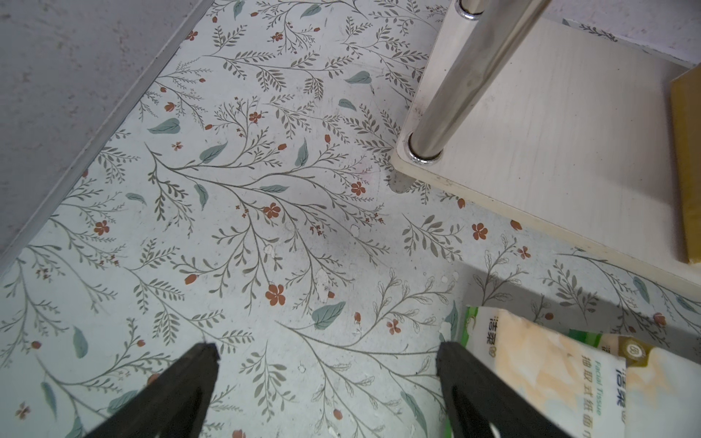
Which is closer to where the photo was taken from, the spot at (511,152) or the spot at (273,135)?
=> the spot at (511,152)
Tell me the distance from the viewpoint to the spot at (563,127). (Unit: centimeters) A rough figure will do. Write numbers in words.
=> twenty centimetres
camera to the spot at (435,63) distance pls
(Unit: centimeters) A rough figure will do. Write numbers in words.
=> twenty-two centimetres
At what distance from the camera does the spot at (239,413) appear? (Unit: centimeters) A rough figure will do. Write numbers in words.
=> nineteen centimetres
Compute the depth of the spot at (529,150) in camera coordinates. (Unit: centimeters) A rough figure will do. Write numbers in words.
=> nineteen centimetres
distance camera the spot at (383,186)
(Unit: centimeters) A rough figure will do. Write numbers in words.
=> twenty-five centimetres
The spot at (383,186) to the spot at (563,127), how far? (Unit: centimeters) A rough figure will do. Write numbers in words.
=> fifteen centimetres
